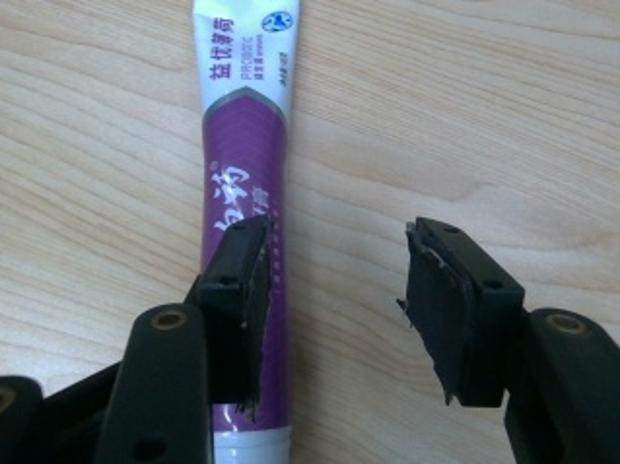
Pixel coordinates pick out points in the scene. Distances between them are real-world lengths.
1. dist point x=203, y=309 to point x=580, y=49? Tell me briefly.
That's roughly 20.4 centimeters.
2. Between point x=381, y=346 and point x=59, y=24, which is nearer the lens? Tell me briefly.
Looks like point x=381, y=346.
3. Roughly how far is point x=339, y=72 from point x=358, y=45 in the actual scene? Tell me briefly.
Best guess: 1.7 centimeters.
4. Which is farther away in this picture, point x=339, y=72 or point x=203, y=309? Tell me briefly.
point x=339, y=72
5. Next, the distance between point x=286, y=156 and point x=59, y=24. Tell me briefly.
roughly 12.2 centimeters
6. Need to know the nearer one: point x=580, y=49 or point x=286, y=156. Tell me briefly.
Point x=286, y=156, by the look of it.
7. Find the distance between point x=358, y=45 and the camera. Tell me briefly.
Looks like 18.5 centimeters.
